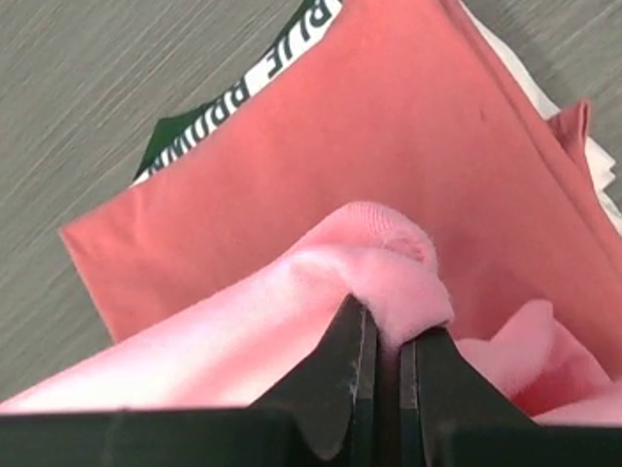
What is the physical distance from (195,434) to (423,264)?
0.345 ft

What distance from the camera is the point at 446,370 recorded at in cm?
9.7

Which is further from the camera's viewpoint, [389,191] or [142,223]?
[142,223]

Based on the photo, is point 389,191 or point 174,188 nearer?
point 389,191

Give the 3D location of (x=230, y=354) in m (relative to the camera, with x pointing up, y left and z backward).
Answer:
(-0.028, 0.018, -0.167)

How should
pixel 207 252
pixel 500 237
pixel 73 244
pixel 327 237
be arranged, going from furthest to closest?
pixel 73 244, pixel 207 252, pixel 500 237, pixel 327 237

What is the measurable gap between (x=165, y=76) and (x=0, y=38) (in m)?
0.160

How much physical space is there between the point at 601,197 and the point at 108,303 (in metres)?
0.266

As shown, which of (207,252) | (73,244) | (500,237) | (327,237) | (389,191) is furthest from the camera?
(73,244)

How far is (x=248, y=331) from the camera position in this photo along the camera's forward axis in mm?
163

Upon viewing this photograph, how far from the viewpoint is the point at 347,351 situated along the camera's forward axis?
10.7cm

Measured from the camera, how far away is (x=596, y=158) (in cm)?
32.2

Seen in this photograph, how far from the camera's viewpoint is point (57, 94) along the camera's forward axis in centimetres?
51.9

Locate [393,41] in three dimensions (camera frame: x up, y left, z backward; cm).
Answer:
(8.5, -3.7, -30.6)

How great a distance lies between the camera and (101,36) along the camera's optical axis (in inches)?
19.62

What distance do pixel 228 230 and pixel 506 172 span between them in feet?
0.506

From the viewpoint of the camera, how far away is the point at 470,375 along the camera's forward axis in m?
0.094

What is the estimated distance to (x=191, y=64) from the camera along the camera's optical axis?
0.461m

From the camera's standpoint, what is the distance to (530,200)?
27.1cm

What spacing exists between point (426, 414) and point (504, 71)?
9.24 inches

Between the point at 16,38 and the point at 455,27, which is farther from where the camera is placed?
the point at 16,38

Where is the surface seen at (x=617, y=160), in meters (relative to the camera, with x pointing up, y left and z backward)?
(0.037, -0.154, -0.331)

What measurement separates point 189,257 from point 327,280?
0.244 m
